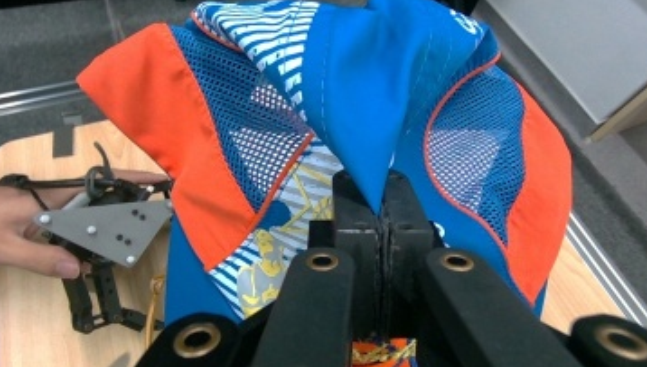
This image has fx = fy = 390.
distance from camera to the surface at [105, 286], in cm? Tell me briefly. The depth of the surface at [105, 286] is 33.4 cm.
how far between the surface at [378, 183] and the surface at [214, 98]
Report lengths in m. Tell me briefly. A string stretched from the surface at [378, 183] to the surface at [214, 98] would measure 0.067 m.
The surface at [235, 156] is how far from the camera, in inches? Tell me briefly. The estimated depth of the surface at [235, 156] from the camera is 5.1 in.
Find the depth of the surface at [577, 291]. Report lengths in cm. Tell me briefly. The surface at [577, 291] appears at a camera distance of 44.4 cm.
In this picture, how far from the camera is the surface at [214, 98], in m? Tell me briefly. From the lens, the surface at [214, 98] is about 0.129 m away.
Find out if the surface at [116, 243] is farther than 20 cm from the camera yes
